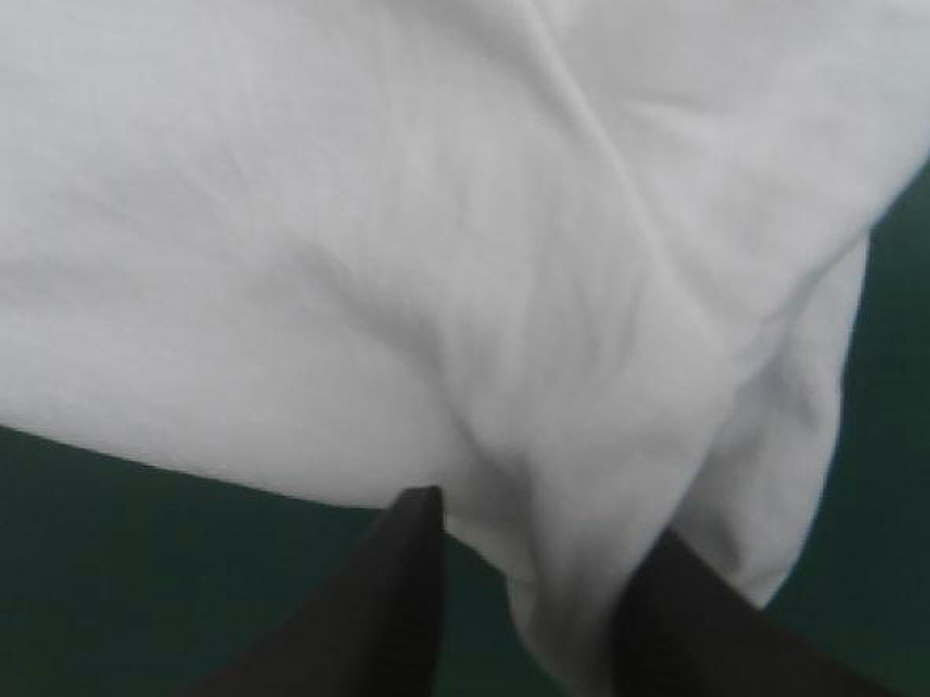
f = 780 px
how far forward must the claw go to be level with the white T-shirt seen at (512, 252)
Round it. 0.02 metres
